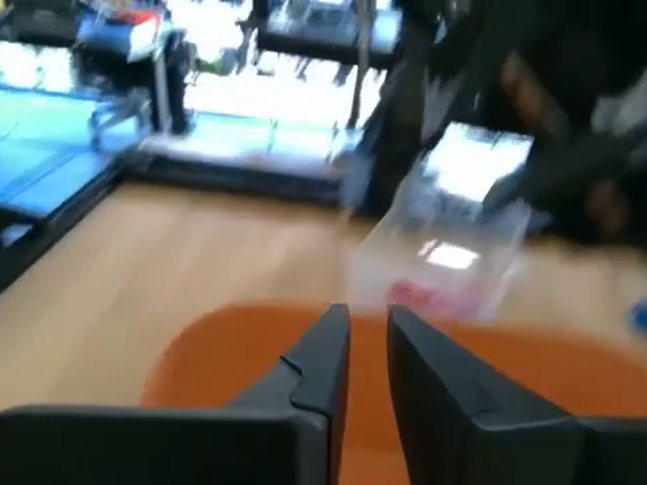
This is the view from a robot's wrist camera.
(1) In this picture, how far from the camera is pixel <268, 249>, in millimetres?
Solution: 502 millimetres
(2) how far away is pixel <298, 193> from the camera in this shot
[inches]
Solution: 23.5 inches
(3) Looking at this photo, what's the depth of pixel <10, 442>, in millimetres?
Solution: 35 millimetres
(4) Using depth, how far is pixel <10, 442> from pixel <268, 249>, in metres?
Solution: 0.469 metres
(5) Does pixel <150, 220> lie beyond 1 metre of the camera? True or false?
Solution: false
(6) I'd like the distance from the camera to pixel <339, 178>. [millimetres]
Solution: 639 millimetres
